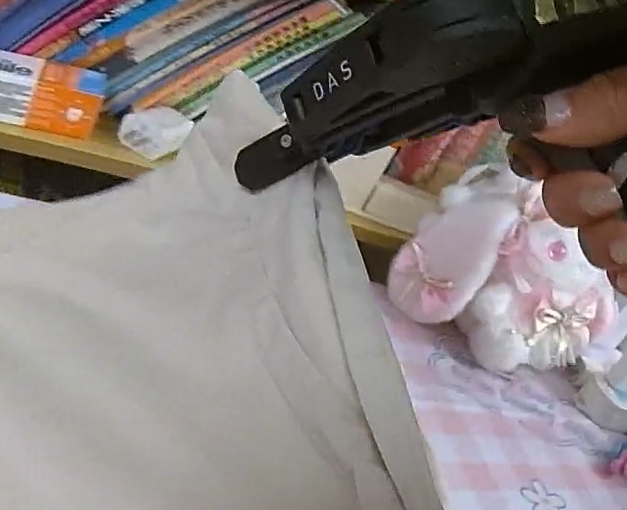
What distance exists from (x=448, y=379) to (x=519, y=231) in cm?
14.2

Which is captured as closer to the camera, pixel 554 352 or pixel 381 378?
pixel 381 378

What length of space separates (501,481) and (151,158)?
37.5 centimetres

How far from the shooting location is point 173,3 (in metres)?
0.514

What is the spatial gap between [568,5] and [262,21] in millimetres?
426

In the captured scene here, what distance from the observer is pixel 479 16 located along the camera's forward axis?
0.169 metres

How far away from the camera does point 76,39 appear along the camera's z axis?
0.509 meters

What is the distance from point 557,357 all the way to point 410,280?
0.514 feet

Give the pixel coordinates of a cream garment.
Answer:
[150,353]

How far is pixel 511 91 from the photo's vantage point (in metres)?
0.187

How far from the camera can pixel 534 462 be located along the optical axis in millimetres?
479

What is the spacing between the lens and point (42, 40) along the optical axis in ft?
1.645

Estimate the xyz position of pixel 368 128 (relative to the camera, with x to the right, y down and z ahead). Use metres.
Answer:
(0.017, -0.042, 0.213)

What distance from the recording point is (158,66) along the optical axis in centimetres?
55.5

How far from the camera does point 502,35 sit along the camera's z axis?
0.170 m

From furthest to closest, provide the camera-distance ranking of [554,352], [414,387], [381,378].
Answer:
[554,352], [414,387], [381,378]

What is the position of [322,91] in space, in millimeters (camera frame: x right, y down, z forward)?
(2, -51, 203)
